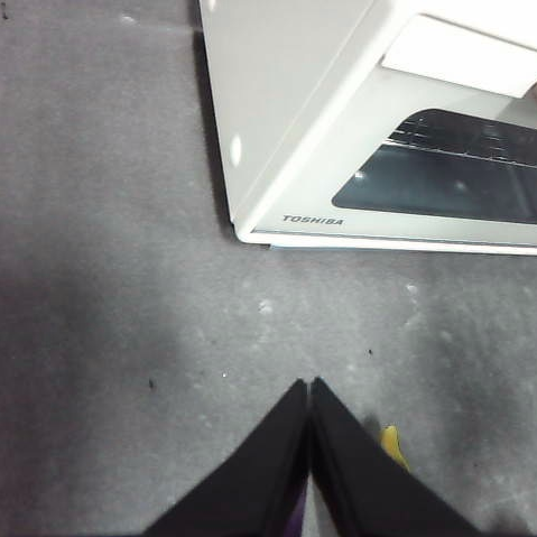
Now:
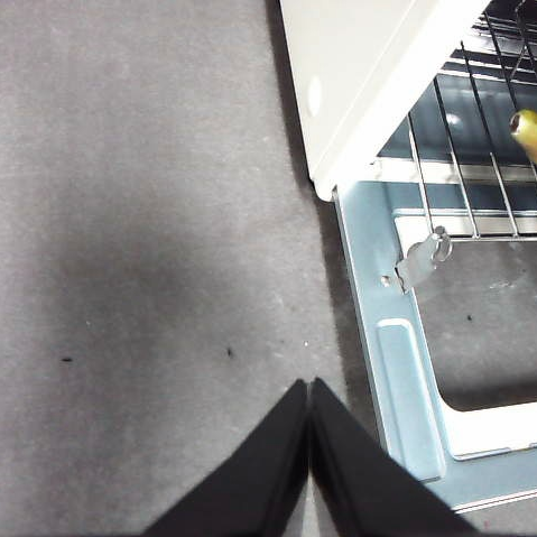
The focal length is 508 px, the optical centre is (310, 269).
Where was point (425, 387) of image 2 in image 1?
hidden
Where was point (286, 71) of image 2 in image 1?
[212, 123]
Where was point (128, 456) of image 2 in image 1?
[50, 485]
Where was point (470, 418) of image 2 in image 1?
hidden
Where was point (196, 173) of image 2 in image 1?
[124, 215]
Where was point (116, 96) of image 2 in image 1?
[47, 141]
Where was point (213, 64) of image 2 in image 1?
[143, 114]
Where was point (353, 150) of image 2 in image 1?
[270, 205]
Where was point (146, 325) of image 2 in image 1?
[71, 360]
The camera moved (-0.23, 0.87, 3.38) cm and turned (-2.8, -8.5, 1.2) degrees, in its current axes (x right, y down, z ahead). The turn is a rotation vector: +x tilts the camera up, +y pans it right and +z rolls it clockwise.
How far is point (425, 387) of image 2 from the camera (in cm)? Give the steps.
In image 1: hidden, so can't triangulate
Estimated depth ≈ 23.6 cm
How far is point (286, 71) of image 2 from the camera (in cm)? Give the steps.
In image 1: (212, 123)
Lens distortion: small
Corrected for the turn = (212, 123) rotated by (2.8, 8.5, -1.2) degrees = (284, 100)
Shift in y = 100 − 71 = 29 px
Pixels from centre = 100 − 269 = -169 px
Depth = (focal length × move down − pixels from centre × move ahead) / shift = (508 × 0.87 − (-169) × 3.38) / 29 = (441.96 − (-571.22)) / 29 = 1013.18 / 29 = 34.9 cm
